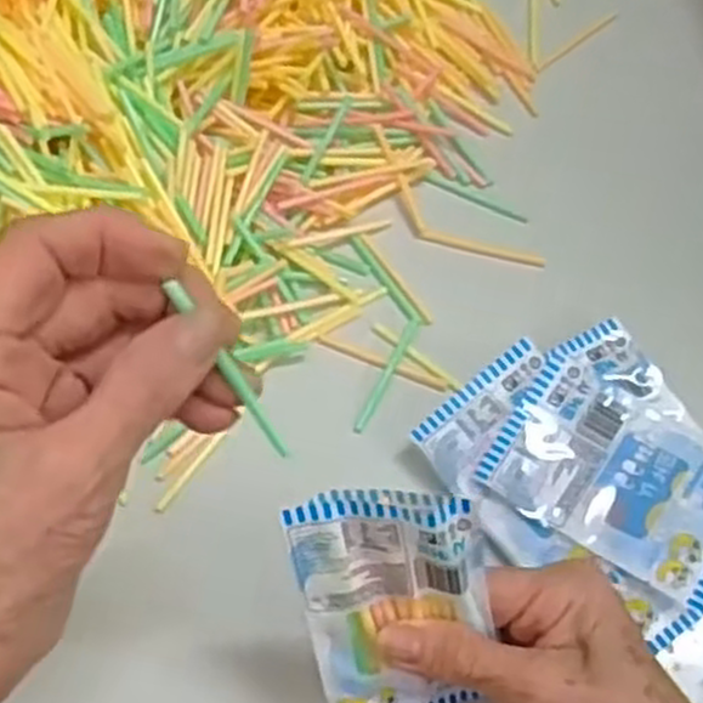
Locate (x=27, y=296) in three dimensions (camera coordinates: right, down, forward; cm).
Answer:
(-8.3, -1.3, 24.5)

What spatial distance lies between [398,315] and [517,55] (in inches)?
7.09

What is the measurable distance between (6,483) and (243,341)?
0.22m

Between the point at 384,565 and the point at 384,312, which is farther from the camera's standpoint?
the point at 384,312

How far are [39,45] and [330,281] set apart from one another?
18.2 centimetres

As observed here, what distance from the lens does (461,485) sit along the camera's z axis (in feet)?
1.31

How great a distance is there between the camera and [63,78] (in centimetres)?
46.7

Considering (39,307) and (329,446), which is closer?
(39,307)

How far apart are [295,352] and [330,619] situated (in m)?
0.16

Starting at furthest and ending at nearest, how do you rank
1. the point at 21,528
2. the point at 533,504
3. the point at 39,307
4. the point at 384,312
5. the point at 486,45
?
the point at 486,45 > the point at 384,312 > the point at 533,504 > the point at 39,307 > the point at 21,528

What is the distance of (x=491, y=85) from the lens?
52.0cm

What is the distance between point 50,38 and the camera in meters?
0.48

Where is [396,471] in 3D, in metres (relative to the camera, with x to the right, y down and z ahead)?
(0.020, 0.054, 0.416)

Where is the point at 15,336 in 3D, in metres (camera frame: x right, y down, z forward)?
(-0.086, -0.003, 0.244)

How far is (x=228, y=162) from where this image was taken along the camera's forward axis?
0.48 m

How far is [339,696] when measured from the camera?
1.093ft

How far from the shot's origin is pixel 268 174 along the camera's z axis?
47.3 cm

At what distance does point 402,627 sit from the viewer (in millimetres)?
320

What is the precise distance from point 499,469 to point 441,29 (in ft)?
0.88

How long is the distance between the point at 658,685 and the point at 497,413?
0.459 ft

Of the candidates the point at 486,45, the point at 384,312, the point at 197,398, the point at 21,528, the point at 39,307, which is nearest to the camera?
the point at 21,528

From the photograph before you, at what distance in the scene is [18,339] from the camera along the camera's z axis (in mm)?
246

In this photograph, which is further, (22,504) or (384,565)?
(384,565)
